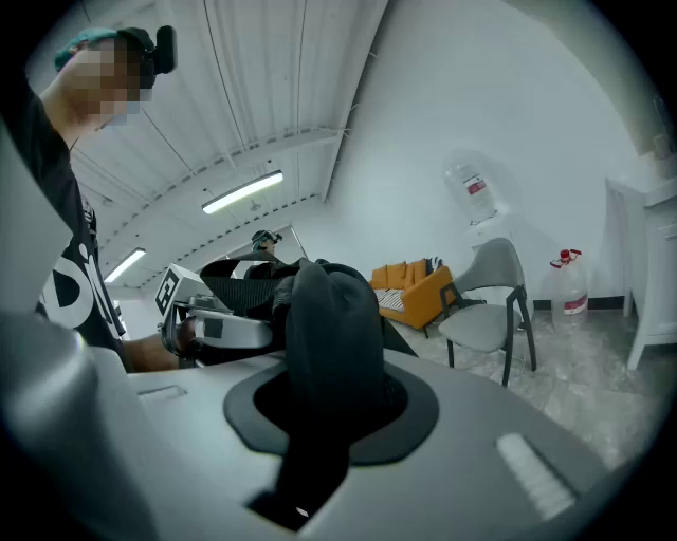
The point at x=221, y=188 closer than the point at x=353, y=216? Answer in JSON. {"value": true}
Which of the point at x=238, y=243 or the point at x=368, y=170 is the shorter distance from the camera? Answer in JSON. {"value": "point at x=368, y=170"}
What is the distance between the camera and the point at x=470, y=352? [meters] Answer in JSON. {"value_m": 0.91}
